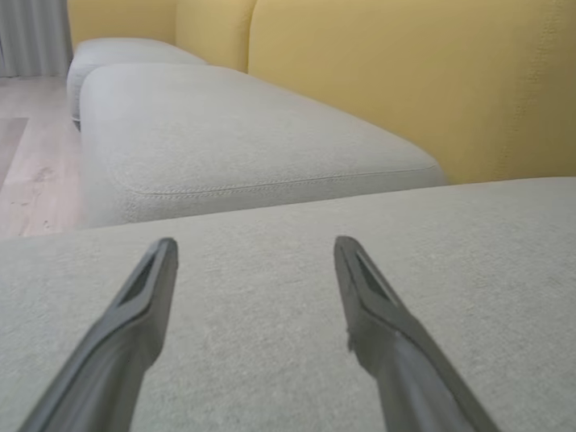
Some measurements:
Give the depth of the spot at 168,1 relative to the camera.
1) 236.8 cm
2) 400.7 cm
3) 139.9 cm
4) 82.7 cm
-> 1
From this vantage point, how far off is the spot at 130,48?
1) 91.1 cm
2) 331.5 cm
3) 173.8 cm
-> 3
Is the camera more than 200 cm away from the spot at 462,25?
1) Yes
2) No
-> 2
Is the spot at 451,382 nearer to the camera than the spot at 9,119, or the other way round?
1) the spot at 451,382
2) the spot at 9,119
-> 1
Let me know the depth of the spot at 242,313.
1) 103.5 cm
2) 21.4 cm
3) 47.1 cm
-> 2
